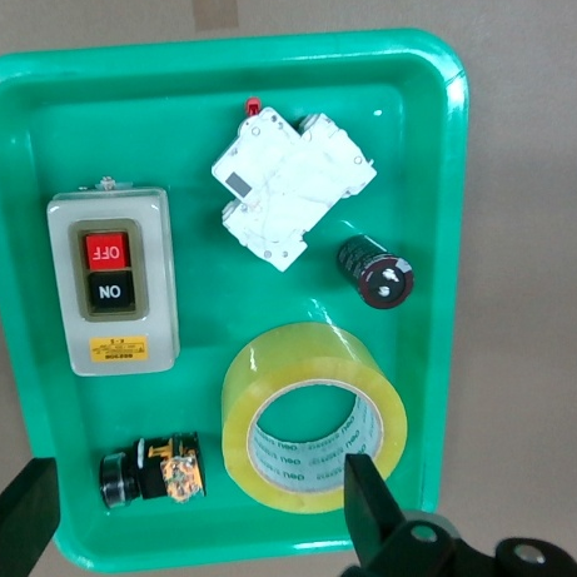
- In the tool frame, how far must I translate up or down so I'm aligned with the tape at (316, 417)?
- down: 4.8 cm
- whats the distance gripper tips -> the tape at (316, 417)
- ~19.1 cm
